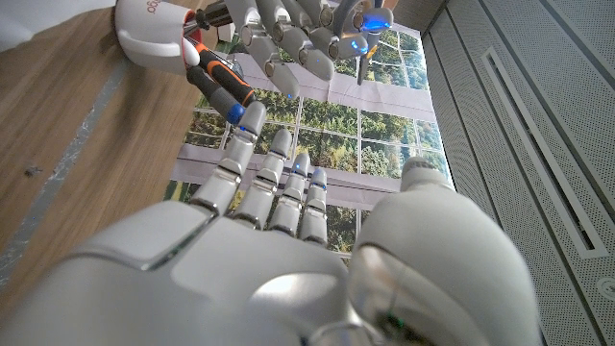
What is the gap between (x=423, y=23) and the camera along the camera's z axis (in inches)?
76.22

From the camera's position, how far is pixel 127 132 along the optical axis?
355 mm

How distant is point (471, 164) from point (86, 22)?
173.5 cm

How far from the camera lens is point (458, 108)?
1.555m

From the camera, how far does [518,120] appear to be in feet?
3.834

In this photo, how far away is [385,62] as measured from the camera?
870 millimetres

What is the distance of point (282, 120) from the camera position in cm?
65.6

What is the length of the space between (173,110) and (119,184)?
224 millimetres

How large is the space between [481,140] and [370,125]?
3.595 ft

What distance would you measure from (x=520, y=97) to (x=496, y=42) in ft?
1.395

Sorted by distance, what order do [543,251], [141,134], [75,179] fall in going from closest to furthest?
[75,179] → [141,134] → [543,251]

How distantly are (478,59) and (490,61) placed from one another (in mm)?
109

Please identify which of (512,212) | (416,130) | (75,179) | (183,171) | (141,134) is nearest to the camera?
(75,179)

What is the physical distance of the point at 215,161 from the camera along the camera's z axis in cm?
57.4

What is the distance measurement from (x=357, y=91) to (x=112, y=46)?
65.0 centimetres

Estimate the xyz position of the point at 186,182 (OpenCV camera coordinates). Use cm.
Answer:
(-31.7, 0.4, 54.3)

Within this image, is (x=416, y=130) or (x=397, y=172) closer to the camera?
(x=397, y=172)

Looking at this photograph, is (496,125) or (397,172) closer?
(397,172)

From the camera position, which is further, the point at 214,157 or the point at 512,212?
the point at 512,212

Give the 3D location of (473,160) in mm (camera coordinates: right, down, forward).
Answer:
(1046, -115, 1385)

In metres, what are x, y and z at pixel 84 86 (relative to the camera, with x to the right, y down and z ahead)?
(-0.281, -0.107, 0.264)

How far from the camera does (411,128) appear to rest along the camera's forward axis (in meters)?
0.717

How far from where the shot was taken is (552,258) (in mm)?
959
